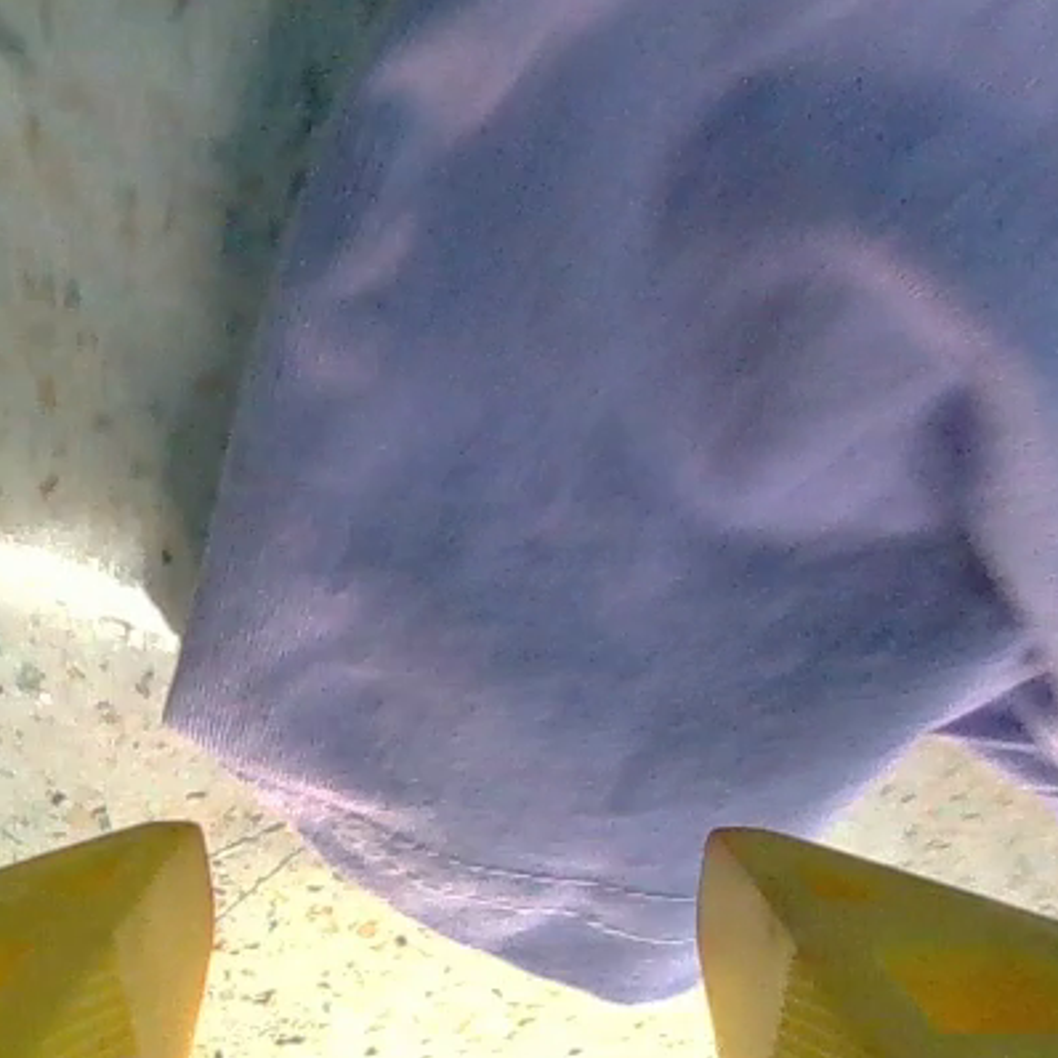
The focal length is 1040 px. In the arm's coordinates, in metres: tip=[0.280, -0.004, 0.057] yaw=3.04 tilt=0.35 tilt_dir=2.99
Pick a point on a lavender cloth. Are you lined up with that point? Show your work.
Lavender cloth: pixel (766, 389)
Where the gripper would land: (357, 673)
Gap right in the image ~ 0.048 m
Gap up in the image ~ 0.030 m
Image right, in the arm's axes = (cos(yaw), sin(yaw)) = (cos(3.04), sin(3.04)) = (-0.995, 0.101)
Image up, in the arm's axes = (-sin(yaw), cos(yaw)) = (-0.101, -0.995)
Move = gap right * image right + gap up * image up = 0.048 * (-0.995, 0.101) + 0.030 * (-0.101, -0.995) = (-0.051, -0.025) m
Target = tip + move = (0.280, -0.004) + (-0.051, -0.025) = (0.229, -0.029) m
Distance to move = sqrt((-0.051)**2 + (-0.025)**2) = 0.057 m
Lined up (within 0.02 m)? 0.057 >= 0.02, so no
